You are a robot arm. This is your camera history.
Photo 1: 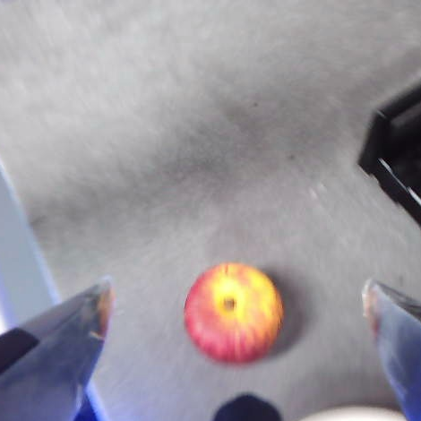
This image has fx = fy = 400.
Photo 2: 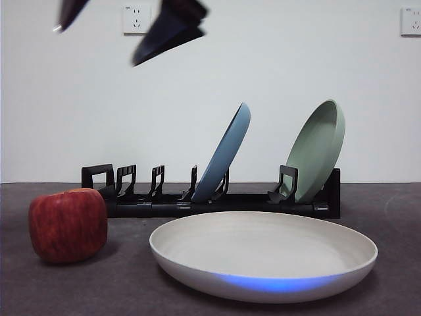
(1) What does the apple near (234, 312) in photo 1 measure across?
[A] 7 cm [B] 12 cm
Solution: [A]
